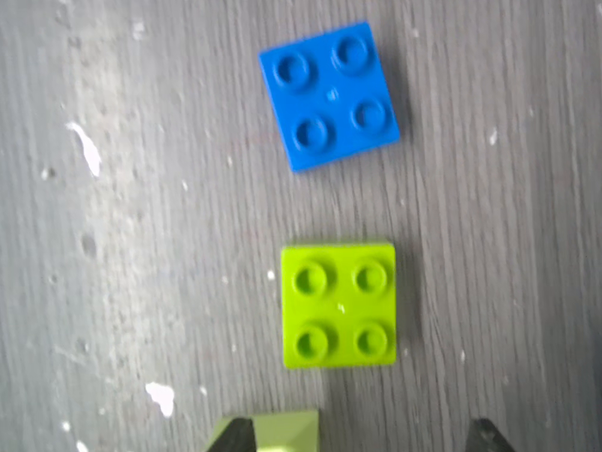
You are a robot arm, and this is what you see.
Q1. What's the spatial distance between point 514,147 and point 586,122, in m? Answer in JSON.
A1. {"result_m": 0.026}

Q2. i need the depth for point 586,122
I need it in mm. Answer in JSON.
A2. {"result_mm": 118}

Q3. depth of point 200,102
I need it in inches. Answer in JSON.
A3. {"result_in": 5.2}

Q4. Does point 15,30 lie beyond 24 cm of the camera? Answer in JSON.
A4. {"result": false}

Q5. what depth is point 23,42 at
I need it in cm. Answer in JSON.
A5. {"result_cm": 13.5}

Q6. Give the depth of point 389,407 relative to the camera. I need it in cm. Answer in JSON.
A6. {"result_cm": 13.3}

